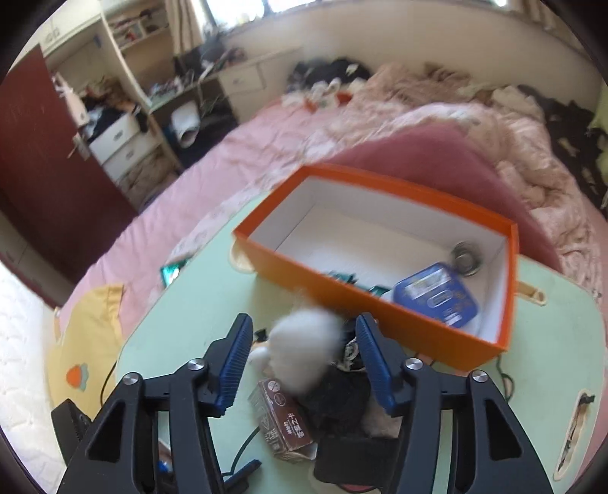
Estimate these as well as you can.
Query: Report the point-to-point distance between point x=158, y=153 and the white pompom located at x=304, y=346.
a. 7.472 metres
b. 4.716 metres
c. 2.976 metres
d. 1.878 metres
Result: d
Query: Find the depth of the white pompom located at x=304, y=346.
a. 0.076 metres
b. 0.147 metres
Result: b
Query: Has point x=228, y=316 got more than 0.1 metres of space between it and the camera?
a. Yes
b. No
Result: a
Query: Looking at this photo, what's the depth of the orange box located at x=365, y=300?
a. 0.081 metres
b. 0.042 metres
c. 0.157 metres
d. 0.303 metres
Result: c
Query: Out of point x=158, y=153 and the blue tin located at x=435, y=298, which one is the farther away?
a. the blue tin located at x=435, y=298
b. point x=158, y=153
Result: b
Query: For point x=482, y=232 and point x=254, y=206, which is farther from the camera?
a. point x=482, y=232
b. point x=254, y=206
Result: b
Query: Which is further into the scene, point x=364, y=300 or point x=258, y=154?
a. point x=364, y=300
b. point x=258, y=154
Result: b
